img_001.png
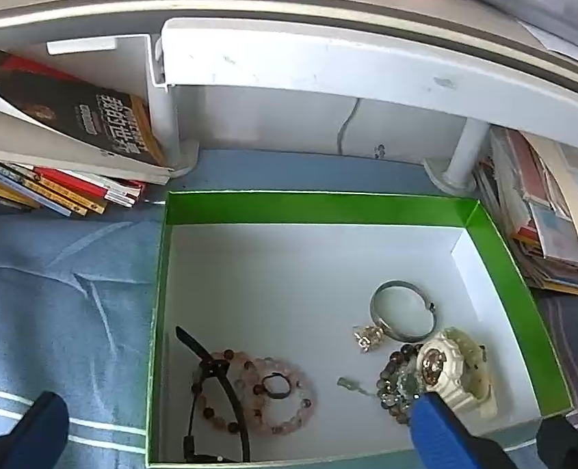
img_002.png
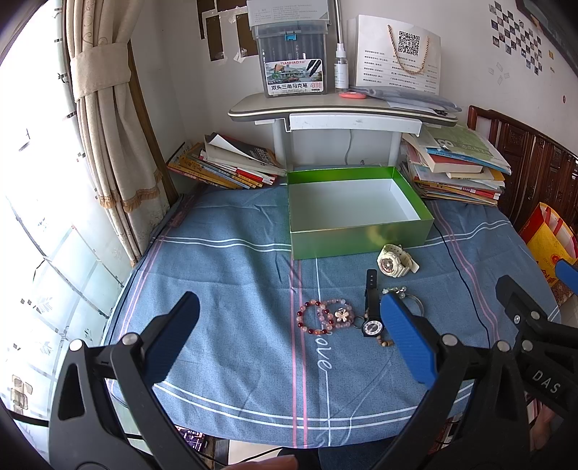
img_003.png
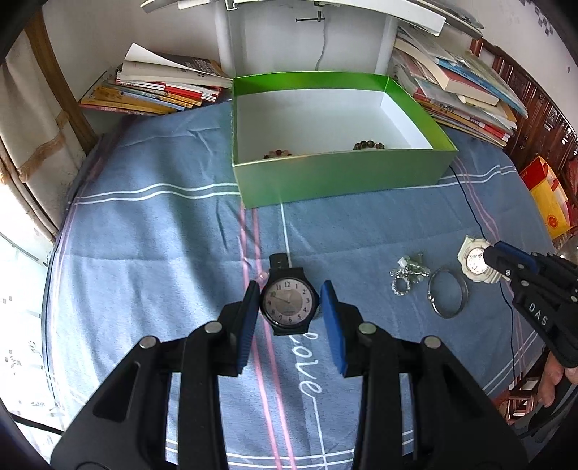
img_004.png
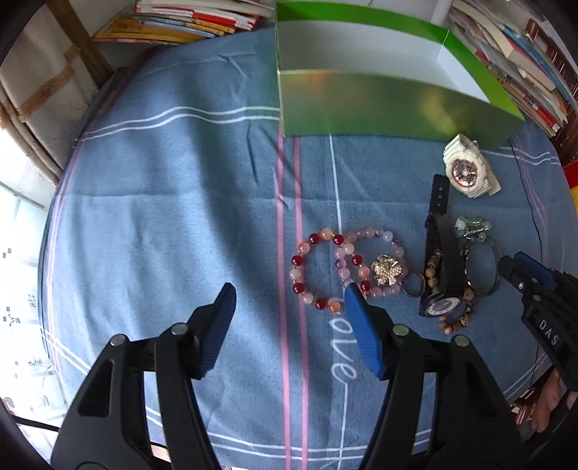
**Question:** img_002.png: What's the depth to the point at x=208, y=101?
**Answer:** ~55.1 centimeters

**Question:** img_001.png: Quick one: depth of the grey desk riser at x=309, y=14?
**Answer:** ~15.3 centimeters

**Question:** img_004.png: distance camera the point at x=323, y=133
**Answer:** ~18.6 centimeters

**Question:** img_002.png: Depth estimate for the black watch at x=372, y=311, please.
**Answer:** ~28.6 centimeters

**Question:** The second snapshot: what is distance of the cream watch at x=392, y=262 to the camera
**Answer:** ~34.8 centimeters

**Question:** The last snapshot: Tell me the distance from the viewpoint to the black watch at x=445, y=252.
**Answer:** ~12.8 centimeters

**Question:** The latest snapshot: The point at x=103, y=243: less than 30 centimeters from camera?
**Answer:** yes

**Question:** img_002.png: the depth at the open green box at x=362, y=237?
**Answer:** ~37.2 centimeters

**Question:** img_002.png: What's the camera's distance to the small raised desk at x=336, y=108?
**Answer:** ~33.1 centimeters

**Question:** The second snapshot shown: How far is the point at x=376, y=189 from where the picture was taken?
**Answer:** ~53.5 centimeters

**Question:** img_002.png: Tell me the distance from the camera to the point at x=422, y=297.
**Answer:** ~31.8 centimeters

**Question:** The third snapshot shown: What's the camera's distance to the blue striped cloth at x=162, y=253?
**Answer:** ~22.1 centimeters

